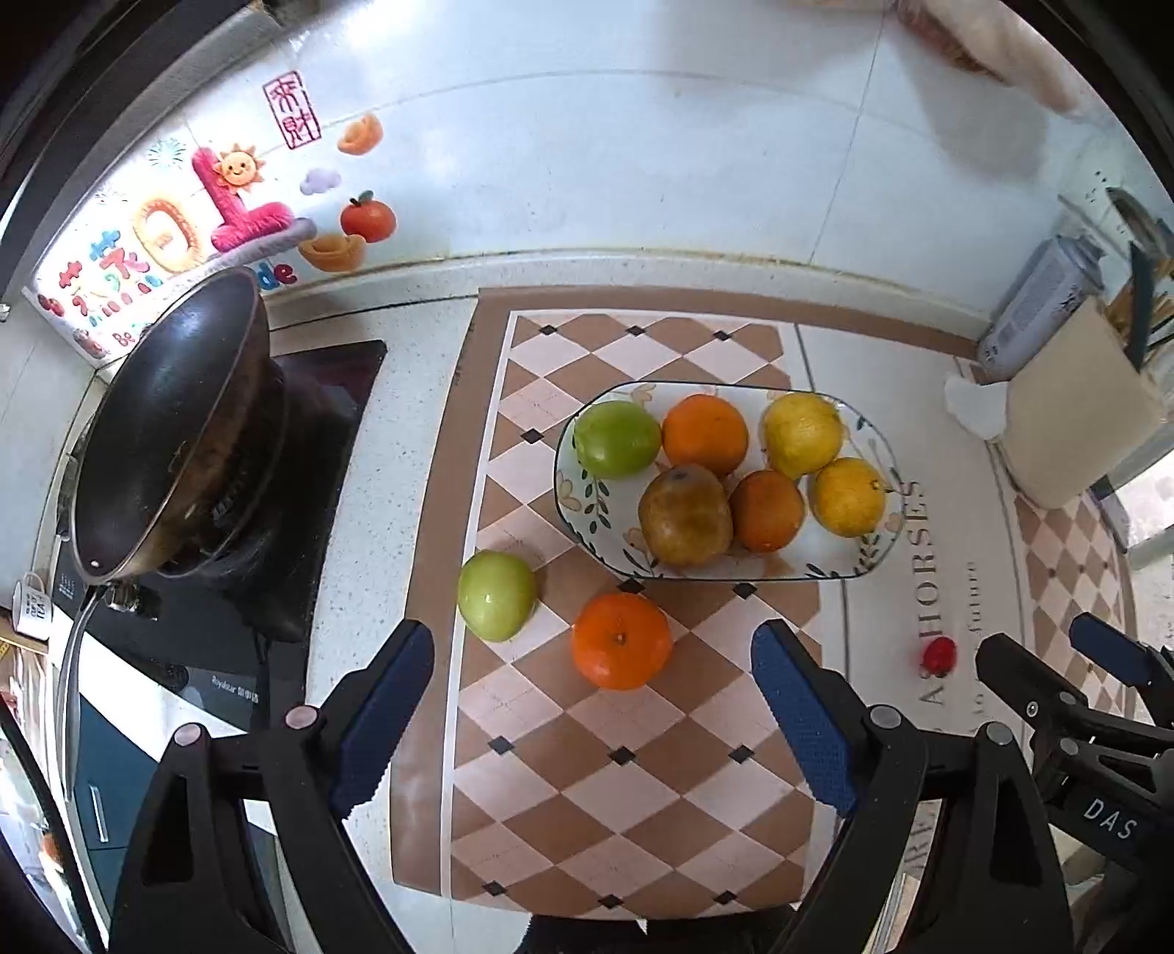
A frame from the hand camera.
To grasp the loose green apple, the gripper must open about 2.0 inches.
To grasp the loose orange, the gripper must open about 2.4 inches.
Between the patterned oval plate and the loose green apple, the nearer to the camera turns out to be the loose green apple.
